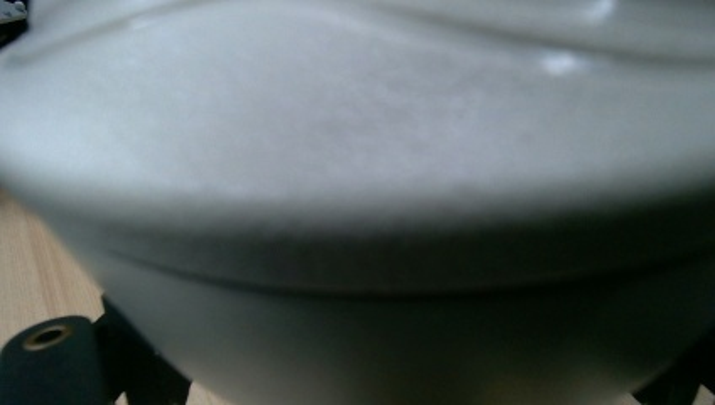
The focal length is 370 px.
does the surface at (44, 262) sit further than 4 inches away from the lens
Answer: yes
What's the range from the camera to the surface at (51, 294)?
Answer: ~7.9 inches
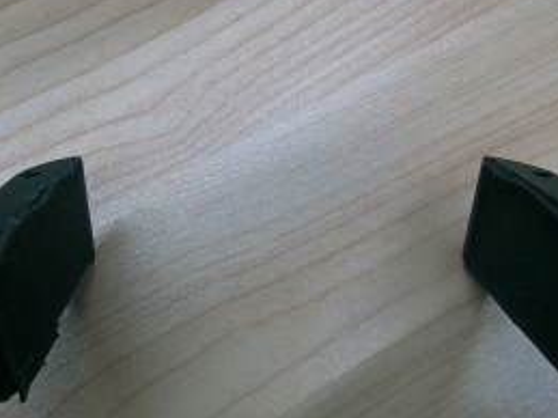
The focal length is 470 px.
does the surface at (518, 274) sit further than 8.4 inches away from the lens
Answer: no
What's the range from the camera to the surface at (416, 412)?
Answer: ~3.8 inches
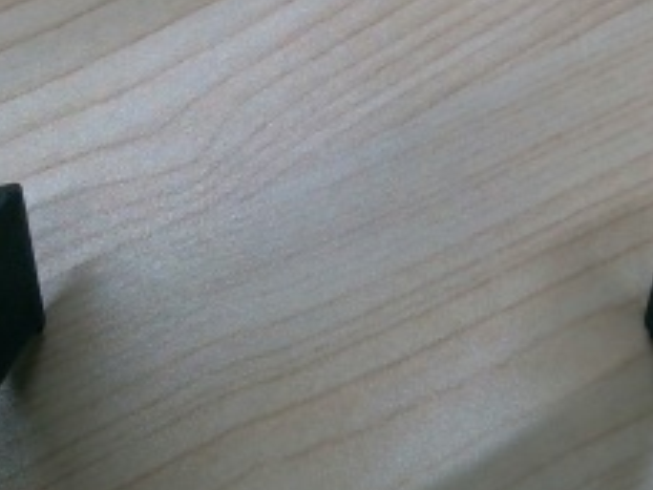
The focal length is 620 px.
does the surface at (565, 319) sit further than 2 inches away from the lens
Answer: yes
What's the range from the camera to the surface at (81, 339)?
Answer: ~3.8 inches
